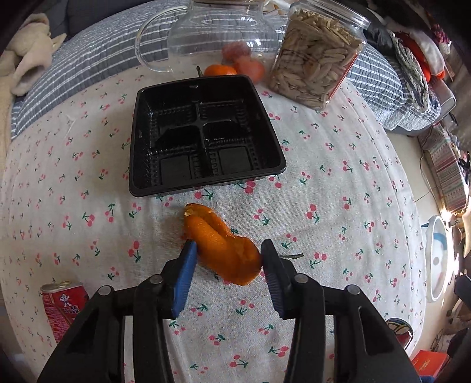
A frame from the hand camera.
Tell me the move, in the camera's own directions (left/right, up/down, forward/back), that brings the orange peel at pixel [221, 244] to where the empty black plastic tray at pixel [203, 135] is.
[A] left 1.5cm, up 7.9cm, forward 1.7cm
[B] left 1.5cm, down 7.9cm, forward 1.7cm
[A]
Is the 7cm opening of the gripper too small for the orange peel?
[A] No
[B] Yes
[A]
